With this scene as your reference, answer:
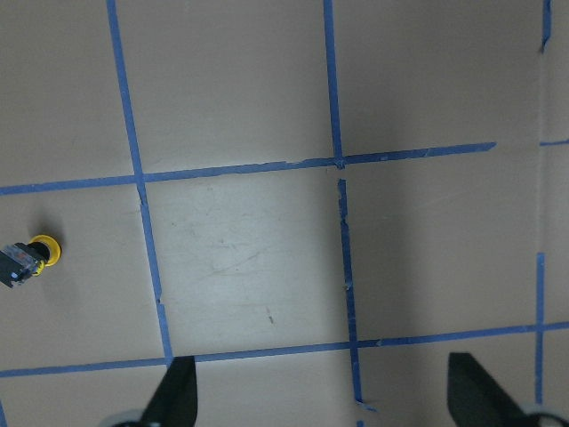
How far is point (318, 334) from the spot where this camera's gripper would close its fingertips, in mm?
385

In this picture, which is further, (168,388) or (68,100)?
(68,100)

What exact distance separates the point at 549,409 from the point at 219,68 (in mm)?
617

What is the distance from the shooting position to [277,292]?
521 millimetres

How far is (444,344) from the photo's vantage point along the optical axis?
0.535m

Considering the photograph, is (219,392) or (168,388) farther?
(219,392)

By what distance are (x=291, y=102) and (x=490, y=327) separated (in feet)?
1.248

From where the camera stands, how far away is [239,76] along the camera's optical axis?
47.2 cm

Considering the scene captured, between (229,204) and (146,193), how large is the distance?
0.101 meters

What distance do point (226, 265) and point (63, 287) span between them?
20.8 centimetres

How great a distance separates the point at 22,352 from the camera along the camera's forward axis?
0.537 metres

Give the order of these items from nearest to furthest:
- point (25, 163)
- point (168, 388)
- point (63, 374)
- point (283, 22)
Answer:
1. point (168, 388)
2. point (283, 22)
3. point (25, 163)
4. point (63, 374)

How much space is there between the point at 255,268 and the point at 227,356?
126 mm

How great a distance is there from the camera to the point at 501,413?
0.358ft

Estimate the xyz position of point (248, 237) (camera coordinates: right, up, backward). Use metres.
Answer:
(-0.047, -0.028, -0.508)

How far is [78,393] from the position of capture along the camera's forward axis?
54.8 centimetres

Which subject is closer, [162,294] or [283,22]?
[283,22]

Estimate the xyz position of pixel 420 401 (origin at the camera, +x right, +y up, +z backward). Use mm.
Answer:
(178, -249, -551)

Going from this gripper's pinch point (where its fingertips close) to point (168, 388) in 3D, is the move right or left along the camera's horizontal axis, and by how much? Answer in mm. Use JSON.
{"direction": "left", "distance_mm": 48}

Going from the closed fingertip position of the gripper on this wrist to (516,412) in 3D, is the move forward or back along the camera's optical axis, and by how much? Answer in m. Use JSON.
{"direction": "back", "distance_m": 0.050}

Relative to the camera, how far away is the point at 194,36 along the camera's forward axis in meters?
0.463

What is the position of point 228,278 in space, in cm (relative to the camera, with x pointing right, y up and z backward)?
(-7.3, -8.0, -51.8)

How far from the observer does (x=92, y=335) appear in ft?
1.747

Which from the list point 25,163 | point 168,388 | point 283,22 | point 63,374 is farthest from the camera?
point 63,374

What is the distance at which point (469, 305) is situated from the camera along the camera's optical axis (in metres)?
0.525

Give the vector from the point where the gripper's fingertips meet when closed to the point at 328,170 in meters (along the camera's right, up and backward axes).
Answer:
(0.037, 0.111, -0.332)

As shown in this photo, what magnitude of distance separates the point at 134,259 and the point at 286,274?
19.0cm
